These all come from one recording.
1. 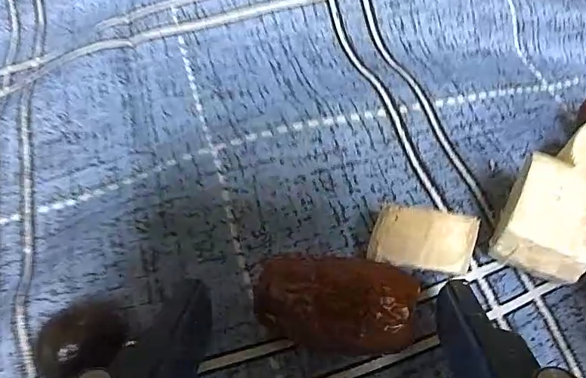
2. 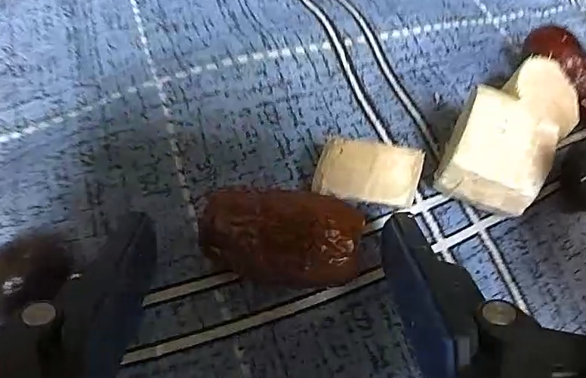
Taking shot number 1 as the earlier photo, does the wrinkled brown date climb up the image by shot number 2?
Yes.
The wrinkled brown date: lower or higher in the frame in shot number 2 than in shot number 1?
Higher.
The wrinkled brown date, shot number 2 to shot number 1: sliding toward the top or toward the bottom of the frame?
Toward the bottom.
